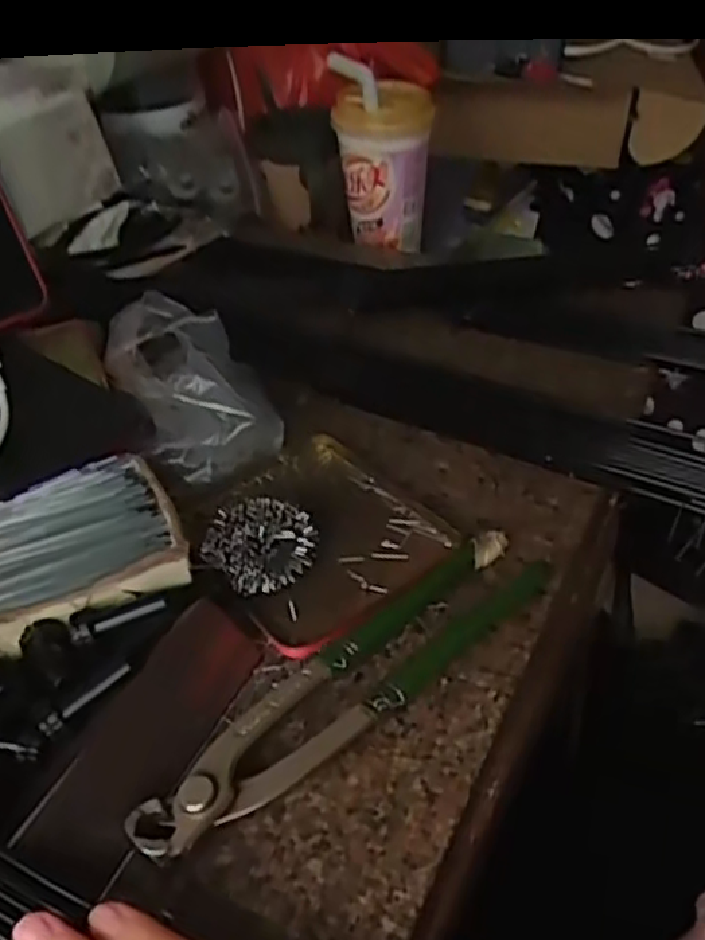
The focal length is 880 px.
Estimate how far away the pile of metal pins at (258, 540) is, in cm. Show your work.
Edge pixels: (199, 546), (317, 546)
Real size across the view ≈ 5.4 cm
Apparent size = 317 − 199 = 118 px
Distance from the camera = focal length × real size / apparent size = 880 × 5.4 / 118 = 40.3 cm
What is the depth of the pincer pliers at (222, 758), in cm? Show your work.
Edge pixels: (147, 857), (536, 561)
Real size across the view ≈ 19.6 cm
Apparent size = √((536 − 147)² + (857 − 561)²) = 489 px
Distance from the camera = focal length × real size / apparent size = 880 × 19.6 / 489 = 35.3 cm
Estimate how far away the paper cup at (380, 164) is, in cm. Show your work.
Edge pixels: (365, 63), (374, 247)
Real size across the view ≈ 15.1 cm
Apparent size = √((374 − 365)² + (247 − 63)²) = 184 px
Distance from the camera = focal length × real size / apparent size = 880 × 15.1 / 184 = 72.2 cm
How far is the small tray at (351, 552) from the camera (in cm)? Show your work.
Edge pixels: (269, 644), (436, 514)
Real size across the view ≈ 10.1 cm
Apparent size = √((436 − 269)² + (644 − 514)²) = 212 px
Distance from the camera = focal length × real size / apparent size = 880 × 10.1 / 212 = 41.9 cm
